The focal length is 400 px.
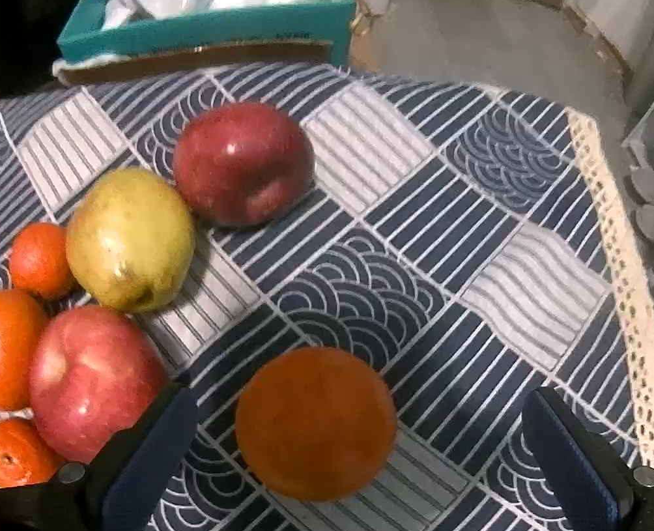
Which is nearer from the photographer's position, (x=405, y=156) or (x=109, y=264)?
(x=109, y=264)

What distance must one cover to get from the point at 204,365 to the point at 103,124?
0.186 meters

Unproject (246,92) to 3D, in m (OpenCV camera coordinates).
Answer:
(-0.057, -0.119, 0.257)

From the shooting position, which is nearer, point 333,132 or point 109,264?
point 109,264

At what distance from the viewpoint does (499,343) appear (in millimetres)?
204

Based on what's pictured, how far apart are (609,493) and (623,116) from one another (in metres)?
1.340

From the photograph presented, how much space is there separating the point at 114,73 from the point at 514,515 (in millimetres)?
552

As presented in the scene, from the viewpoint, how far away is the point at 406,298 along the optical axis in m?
0.217

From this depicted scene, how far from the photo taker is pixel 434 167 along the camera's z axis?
0.253 meters

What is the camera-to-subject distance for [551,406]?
0.088m

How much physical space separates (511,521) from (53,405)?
218 mm

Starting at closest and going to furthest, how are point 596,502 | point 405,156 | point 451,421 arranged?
point 596,502, point 451,421, point 405,156

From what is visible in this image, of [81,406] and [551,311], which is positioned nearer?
[81,406]

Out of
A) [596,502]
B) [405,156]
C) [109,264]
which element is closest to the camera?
[596,502]

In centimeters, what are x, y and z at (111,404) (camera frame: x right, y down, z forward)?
(-8.4, 5.2, 13.2)

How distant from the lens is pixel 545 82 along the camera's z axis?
955mm

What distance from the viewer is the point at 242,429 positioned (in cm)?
15.2

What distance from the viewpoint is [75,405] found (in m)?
0.128

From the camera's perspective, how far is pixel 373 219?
0.241 meters

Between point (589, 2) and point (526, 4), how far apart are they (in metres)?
0.279

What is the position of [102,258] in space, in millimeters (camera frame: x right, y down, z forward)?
(-103, -4, 164)

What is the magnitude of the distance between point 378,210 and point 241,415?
145 mm

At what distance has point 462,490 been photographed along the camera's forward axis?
0.551 feet
